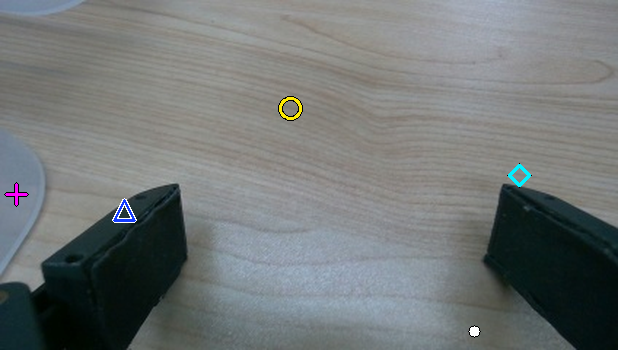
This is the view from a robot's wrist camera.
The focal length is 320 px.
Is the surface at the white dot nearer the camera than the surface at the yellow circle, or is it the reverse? The surface at the white dot.
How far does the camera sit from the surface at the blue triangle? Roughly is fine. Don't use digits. Sixty-eight millimetres.
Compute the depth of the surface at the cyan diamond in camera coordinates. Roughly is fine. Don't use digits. One hundred seven millimetres.
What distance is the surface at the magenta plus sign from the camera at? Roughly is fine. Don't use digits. One hundred three millimetres.
